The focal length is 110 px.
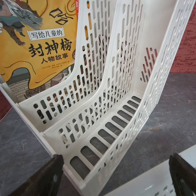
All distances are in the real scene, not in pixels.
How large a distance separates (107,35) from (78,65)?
102 mm

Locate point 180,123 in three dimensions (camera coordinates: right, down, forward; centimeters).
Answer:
(20.4, 5.9, 24.2)

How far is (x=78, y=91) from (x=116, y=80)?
10.0 cm

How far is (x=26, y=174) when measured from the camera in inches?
8.16

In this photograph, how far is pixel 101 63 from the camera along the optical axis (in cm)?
29.2

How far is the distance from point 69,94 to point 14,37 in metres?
0.125

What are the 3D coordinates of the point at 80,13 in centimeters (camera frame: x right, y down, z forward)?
(-2.9, -14.2, 20.2)

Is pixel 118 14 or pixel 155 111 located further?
pixel 155 111

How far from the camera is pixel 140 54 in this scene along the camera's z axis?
0.833 ft

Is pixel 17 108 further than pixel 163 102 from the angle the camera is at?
No

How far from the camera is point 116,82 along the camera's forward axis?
23.4cm

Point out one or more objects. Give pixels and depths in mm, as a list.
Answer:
- yellow book (31, 47): 206 mm
- white file rack (113, 110): 281 mm

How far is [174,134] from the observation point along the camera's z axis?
22.5cm

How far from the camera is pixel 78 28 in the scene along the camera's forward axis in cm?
21.1

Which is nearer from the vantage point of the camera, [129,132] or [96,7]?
[129,132]

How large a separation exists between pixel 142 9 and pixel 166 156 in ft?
0.879

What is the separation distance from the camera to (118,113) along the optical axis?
0.914 feet

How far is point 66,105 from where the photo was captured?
0.898 feet
